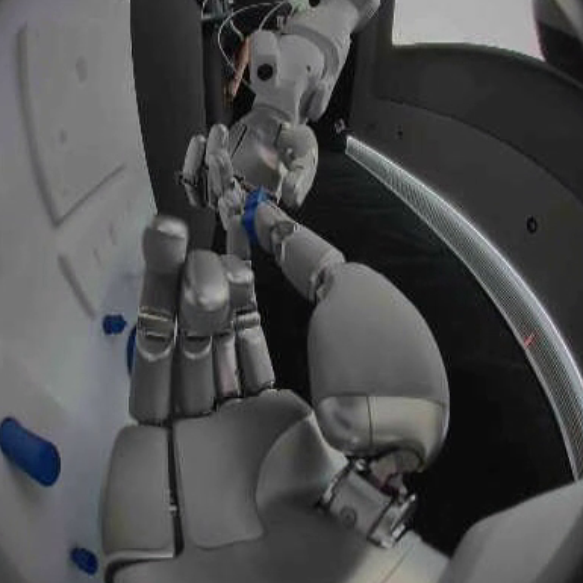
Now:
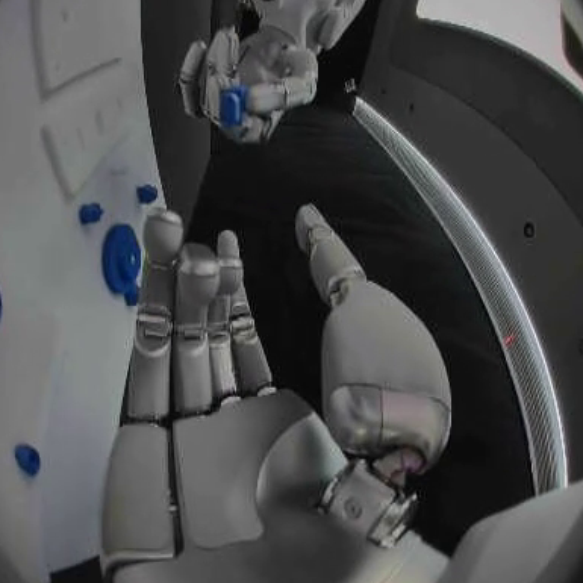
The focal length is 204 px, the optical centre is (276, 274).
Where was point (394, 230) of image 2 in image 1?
[401, 261]
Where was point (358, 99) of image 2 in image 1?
[348, 137]
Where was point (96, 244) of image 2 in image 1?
[121, 351]
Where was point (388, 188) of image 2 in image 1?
[389, 220]
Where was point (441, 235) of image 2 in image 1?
[447, 253]
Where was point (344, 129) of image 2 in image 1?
[339, 169]
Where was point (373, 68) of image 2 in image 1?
[359, 105]
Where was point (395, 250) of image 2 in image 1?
[405, 281]
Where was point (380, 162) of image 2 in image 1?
[378, 195]
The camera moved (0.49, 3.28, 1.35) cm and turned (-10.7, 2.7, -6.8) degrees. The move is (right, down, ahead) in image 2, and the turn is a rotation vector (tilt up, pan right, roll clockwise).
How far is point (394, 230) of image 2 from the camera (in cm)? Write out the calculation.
Same point in image 1: (401, 261)
Lens distortion: too large to triangulate
Depth by eye ≈ 117.7 cm
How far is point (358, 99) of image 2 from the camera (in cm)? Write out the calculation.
Same point in image 1: (348, 137)
Lens distortion: too large to triangulate
Depth by eye ≈ 232.4 cm
